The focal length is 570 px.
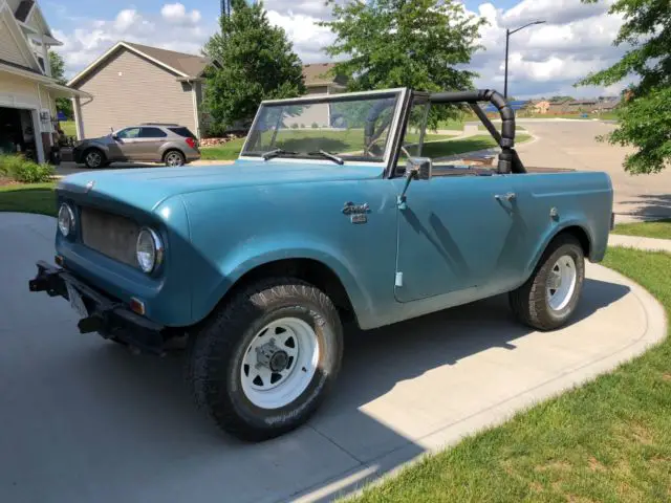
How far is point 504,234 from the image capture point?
404 cm

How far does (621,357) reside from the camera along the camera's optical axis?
4.17 meters

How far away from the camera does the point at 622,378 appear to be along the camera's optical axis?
12.3ft

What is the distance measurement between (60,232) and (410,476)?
8.64 feet

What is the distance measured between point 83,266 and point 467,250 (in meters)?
2.38

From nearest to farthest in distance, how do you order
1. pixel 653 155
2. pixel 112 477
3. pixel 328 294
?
pixel 112 477, pixel 328 294, pixel 653 155

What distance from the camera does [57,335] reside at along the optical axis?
175 inches

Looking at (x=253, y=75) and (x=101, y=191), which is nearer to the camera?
(x=101, y=191)

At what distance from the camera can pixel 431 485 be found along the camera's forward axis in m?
2.67

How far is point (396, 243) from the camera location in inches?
132

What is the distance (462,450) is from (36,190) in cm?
1268

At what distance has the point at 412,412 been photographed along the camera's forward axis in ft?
11.0

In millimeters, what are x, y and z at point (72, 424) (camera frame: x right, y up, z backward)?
(-1461, -965, -3166)

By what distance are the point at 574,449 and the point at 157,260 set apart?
2.33 meters

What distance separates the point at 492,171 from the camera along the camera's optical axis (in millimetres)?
4555

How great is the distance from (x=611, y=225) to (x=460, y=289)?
6.92 ft

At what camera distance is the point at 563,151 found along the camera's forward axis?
26.5 m

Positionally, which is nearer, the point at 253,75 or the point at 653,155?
the point at 653,155

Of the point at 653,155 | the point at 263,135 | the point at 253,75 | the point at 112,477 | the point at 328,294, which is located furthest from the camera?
the point at 253,75

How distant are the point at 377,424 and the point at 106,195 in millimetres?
1929

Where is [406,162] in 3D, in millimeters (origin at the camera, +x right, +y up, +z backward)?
(444, 556, -3570)

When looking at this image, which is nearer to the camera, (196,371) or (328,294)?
(196,371)

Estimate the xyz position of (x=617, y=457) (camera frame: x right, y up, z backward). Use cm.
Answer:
(145, -106, -293)
